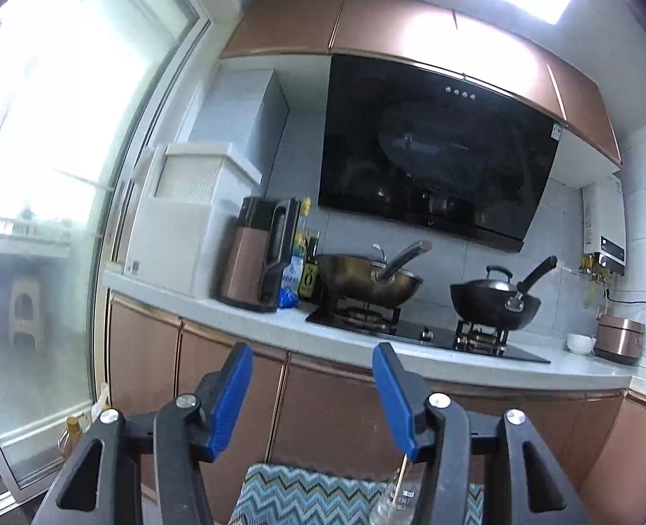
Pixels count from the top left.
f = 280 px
Is distance camera to the surface at 421,146 smaller than 1.3 m?
yes
Measure the surface at 355,184 to the surface at 391,114, straight line. Answer in m. Roughly is fine. Answer in a sentence.
Taking depth into account, the surface at 355,184 and the surface at 391,114 are 0.30 m apart.
In this image, is the surface at 361,357 over 0.3 m away from the camera?
yes
Range to the surface at 110,128 in m? Roughly is fine. Answer in a sentence.
From where the picture was taken, the surface at 110,128 is about 0.63 m away.
Q: distance between the surface at 361,357 and the surface at 421,146 in m? Roughly is fine. Answer in a sentence.
The estimated distance from the surface at 421,146 to the surface at 361,357 is 0.65 m.
